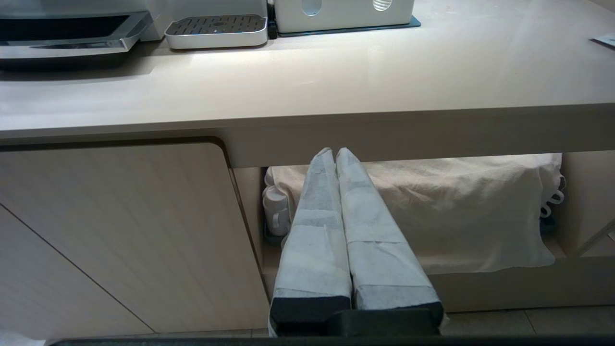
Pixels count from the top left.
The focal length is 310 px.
Comparing how far the draped cloth at pixel (457, 211) and the spot at pixel (485, 97) are from the camera, the nearer is the spot at pixel (485, 97).
Out of the spot at pixel (459, 53) and the spot at pixel (463, 285), closest to the camera is the spot at pixel (459, 53).
Comparing how far the spot at pixel (448, 289) and the spot at pixel (269, 92) are from the camera, the farther is the spot at pixel (448, 289).
The spot at pixel (47, 113) sits 454 millimeters from the camera.
The distance between the lens and the spot at pixel (58, 229) is 599 millimeters.
